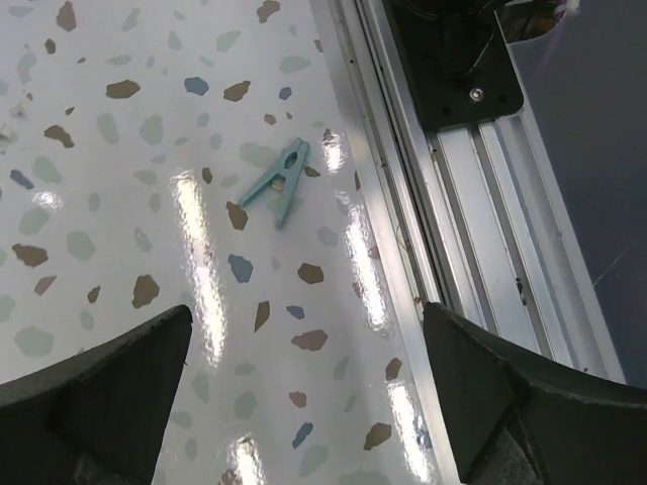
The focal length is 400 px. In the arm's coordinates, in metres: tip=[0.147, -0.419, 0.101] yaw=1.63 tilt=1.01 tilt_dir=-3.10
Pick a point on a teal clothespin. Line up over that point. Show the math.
Teal clothespin: at (288, 190)
Where the gripper would land: (308, 312)
Gap right in the image ≈ -0.014 m
Gap up in the image ≈ 0.072 m
Image right, in the arm's axes = (cos(yaw), sin(yaw)) = (cos(1.63), sin(1.63)) = (-0.059, 0.998)
Image up, in the arm's axes = (-sin(yaw), cos(yaw)) = (-0.998, -0.059)
Move = gap right × image right + gap up × image up = -0.014 × (-0.059, 0.998) + 0.072 × (-0.998, -0.059) = (-0.071, -0.018) m
New position = tip + move = (0.147, -0.419) + (-0.071, -0.018) = (0.076, -0.437) m
Length of the move = √((-0.071)² + (-0.018)²) = 0.073 m
Lined up before the move (within 0.02 m)? 0.073 ≥ 0.02, so no
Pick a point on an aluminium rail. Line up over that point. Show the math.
Aluminium rail: at (476, 222)
Where the gripper would land: (308, 312)
Gap right in the image ≈ 0.107 m
Gap up in the image ≈ 0.058 m
Image right, in the arm's axes = (cos(yaw), sin(yaw)) = (cos(1.63), sin(1.63)) = (-0.059, 0.998)
Image up, in the arm's axes = (-sin(yaw), cos(yaw)) = (-0.998, -0.059)
Move = gap right × image right + gap up × image up = 0.107 × (-0.059, 0.998) + 0.058 × (-0.998, -0.059) = (-0.064, 0.103) m
New position = tip + move = (0.147, -0.419) + (-0.064, 0.103) = (0.083, -0.316) m
Length of the move = √((-0.064)² + 0.103²) = 0.121 m
Lined up before the move (within 0.02 m)? 0.121 ≥ 0.02, so no
